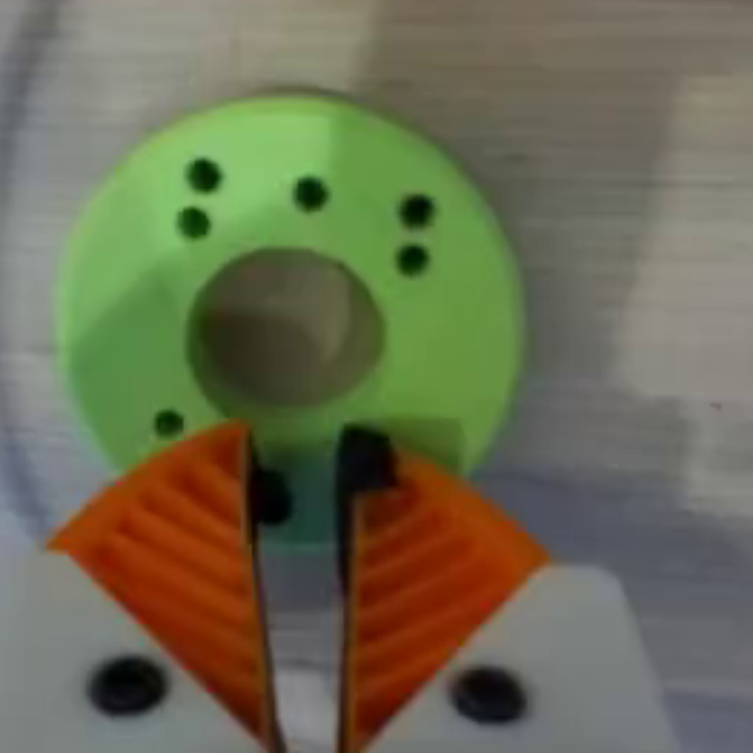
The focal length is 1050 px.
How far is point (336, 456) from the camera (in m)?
0.199
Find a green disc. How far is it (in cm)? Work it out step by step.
Pixel: (284, 173)
Opposite edges: (72, 236), (516, 369)
Size in pixels = √((516 − 72)² + (369 − 236)²) = 463 px
True size ≈ 8.6 cm
Depth = focal length × true size ÷ size in pixels = 1050 × 8.6 ÷ 463 = 19.5 cm
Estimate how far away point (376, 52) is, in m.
0.194
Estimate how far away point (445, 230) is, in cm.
18.6
